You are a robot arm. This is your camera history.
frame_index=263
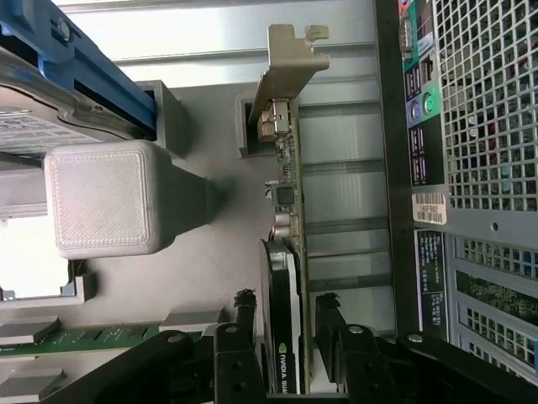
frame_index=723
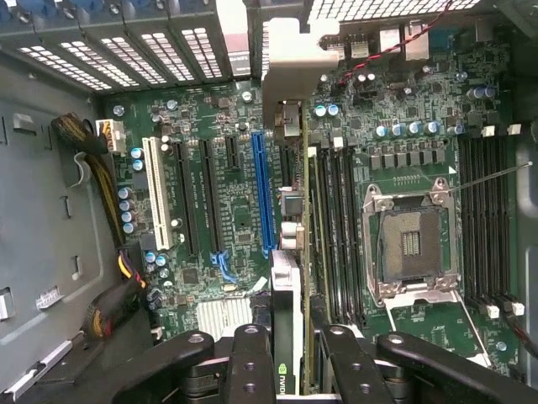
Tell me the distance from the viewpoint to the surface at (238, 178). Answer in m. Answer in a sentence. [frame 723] Measured from the camera, the surface at (238, 178) is 0.263 metres away.
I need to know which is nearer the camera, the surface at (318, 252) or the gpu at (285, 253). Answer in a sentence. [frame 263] Measured from the camera, the closer of the surface at (318, 252) and the gpu at (285, 253) is the gpu at (285, 253).
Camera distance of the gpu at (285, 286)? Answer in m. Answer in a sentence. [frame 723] The gpu at (285, 286) sits 0.131 metres from the camera.
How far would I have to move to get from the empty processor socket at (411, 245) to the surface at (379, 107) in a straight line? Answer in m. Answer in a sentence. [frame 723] A straight line from the empty processor socket at (411, 245) to the surface at (379, 107) would be 0.114 metres long.
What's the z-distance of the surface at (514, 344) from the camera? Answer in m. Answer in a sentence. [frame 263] The surface at (514, 344) has a depth from the camera of 0.158 metres.
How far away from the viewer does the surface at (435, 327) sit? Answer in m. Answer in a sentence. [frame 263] The z-distance from the camera to the surface at (435, 327) is 0.212 metres.
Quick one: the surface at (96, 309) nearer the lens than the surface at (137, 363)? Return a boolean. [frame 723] false
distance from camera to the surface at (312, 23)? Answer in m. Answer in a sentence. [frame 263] The z-distance from the camera to the surface at (312, 23) is 0.223 metres.
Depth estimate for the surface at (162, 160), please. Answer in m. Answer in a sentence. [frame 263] The surface at (162, 160) lies at roughly 0.087 metres from the camera.
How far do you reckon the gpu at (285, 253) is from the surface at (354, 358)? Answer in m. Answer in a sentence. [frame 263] The gpu at (285, 253) and the surface at (354, 358) sit about 0.067 metres from each other.
